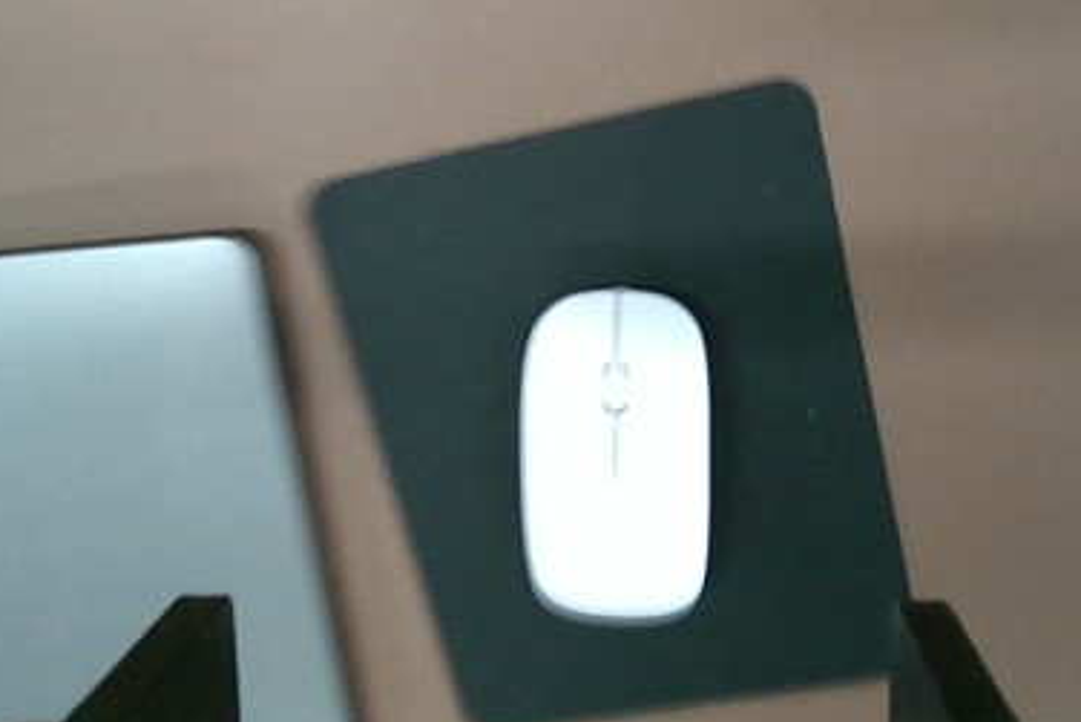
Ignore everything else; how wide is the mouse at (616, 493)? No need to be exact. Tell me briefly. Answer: The mouse at (616, 493): about 0.06 m.
